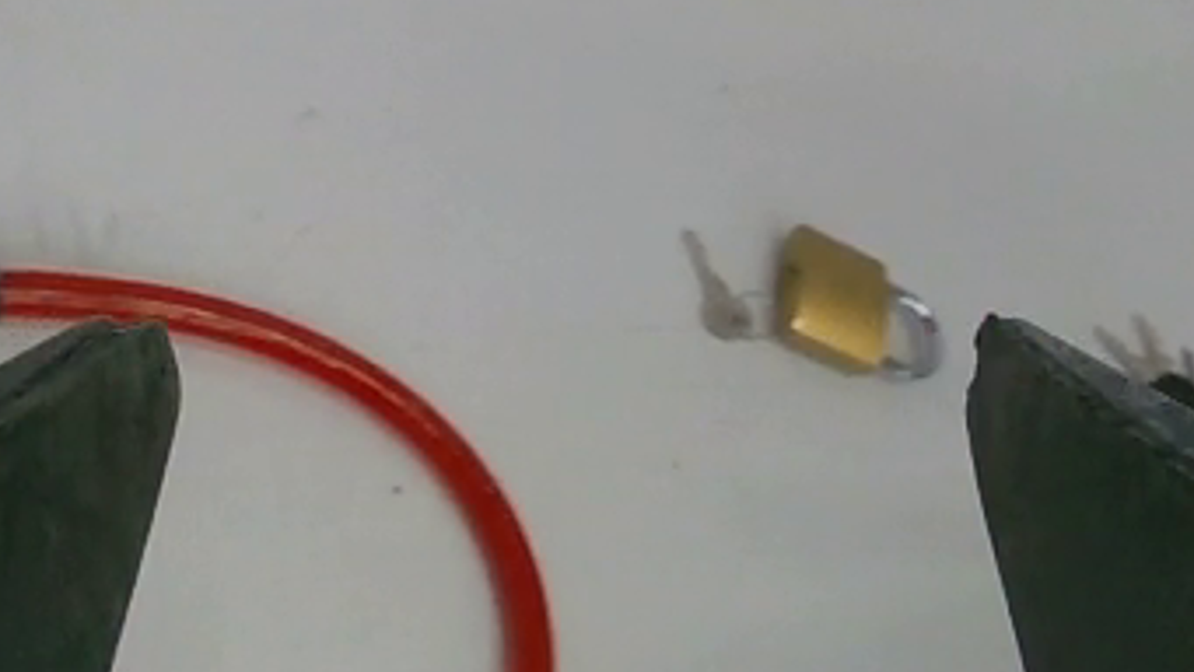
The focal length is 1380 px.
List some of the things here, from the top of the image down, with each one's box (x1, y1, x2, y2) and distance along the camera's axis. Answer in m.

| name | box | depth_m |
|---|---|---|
| brass padlock | [774, 224, 942, 378] | 0.505 |
| silver key | [683, 231, 763, 340] | 0.497 |

